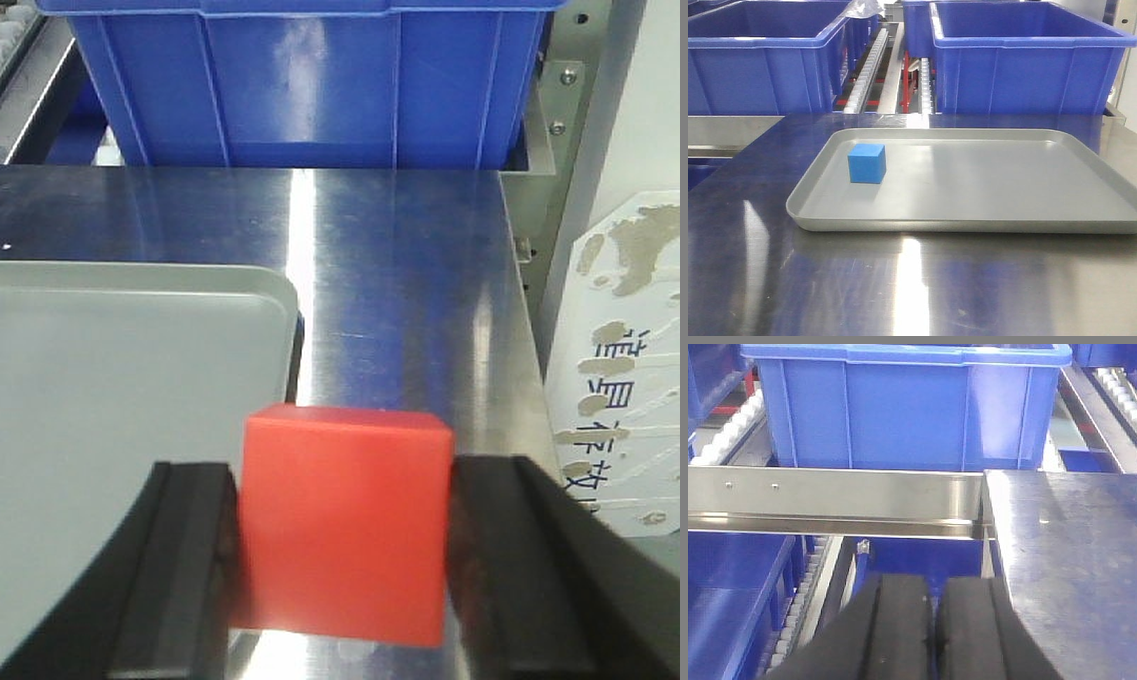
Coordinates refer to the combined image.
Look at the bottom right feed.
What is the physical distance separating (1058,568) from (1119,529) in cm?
9.7

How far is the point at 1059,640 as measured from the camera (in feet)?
1.153

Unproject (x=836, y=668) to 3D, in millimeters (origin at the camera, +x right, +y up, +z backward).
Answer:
(-11, -24, -81)

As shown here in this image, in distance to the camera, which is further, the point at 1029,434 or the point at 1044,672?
the point at 1029,434

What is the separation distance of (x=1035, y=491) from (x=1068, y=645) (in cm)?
23.8

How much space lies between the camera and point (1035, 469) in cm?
63.3

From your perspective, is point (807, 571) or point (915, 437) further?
point (807, 571)

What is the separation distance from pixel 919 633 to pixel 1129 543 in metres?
0.409

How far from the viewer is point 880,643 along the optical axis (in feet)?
0.307

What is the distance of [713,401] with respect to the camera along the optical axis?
2.626 feet

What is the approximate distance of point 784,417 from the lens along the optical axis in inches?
23.37

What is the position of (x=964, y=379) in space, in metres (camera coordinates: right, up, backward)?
(0.057, 0.144, -0.559)

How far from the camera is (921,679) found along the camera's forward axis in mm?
84

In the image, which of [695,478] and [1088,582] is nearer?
[1088,582]

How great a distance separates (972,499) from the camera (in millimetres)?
647

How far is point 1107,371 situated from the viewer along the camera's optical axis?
101.3cm

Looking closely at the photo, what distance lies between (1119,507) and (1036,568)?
0.156 m

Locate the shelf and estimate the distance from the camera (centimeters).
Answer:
(786, 499), 65.3 centimeters
